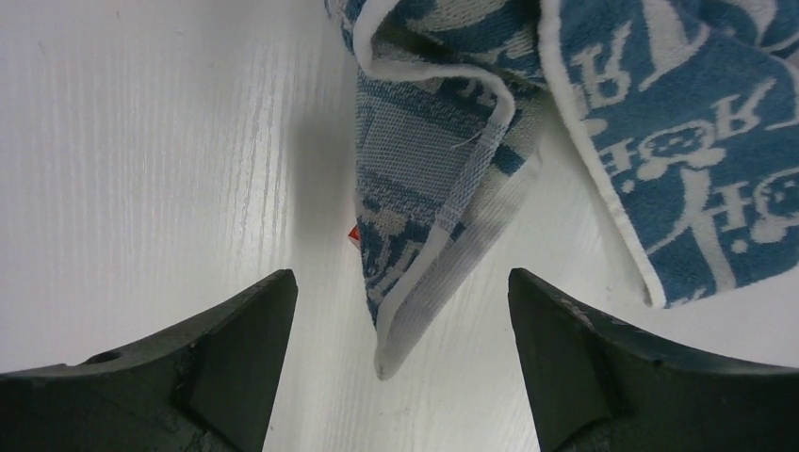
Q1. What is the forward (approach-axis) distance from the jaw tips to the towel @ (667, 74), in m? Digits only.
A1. 0.040

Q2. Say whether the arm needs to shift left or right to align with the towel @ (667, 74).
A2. right

